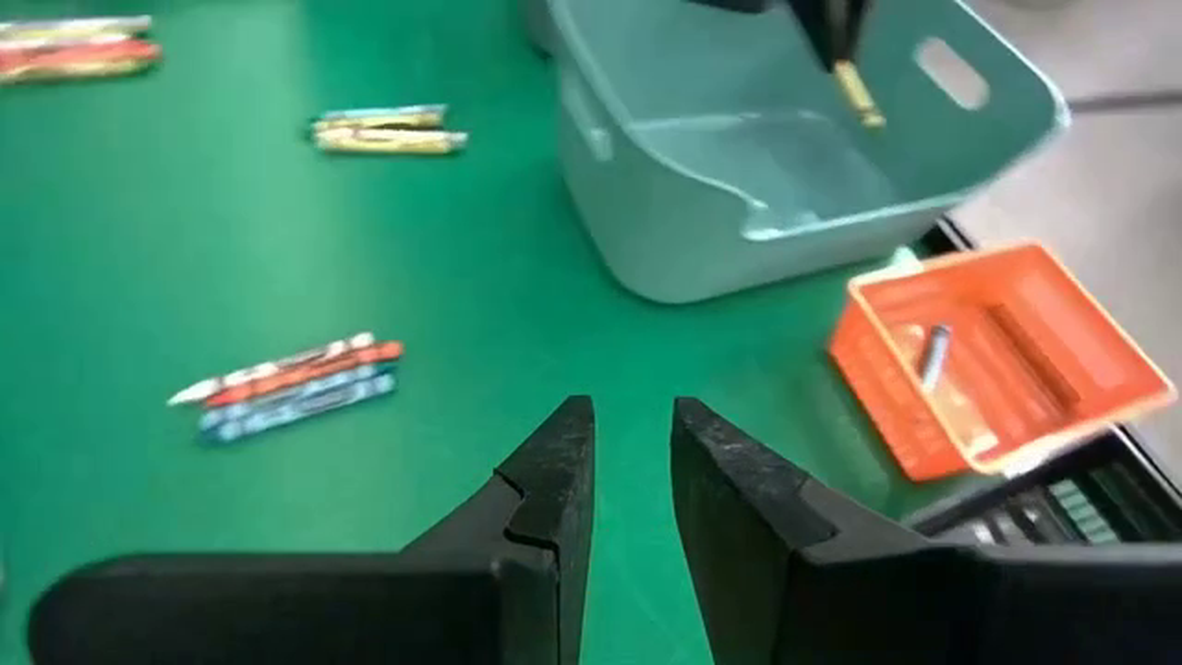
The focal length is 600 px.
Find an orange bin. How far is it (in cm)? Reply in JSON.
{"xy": [1048, 375], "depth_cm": 37.1}
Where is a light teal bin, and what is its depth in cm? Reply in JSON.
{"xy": [839, 196], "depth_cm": 44.1}
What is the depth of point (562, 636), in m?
0.065
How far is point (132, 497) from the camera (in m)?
0.260
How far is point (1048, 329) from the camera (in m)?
0.368
